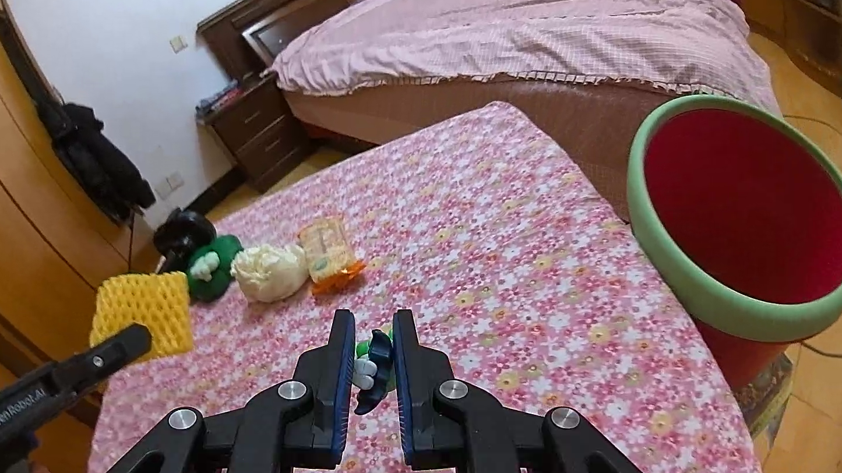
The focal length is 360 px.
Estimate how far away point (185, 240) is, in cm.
42.0
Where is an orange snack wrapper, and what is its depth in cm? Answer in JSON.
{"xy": [328, 257], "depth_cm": 30.5}
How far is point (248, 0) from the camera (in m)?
1.722
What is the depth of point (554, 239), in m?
0.240
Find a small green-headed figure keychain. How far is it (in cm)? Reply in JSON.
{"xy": [374, 365], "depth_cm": 10.8}
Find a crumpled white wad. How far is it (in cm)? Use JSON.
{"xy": [270, 275], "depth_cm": 30.1}
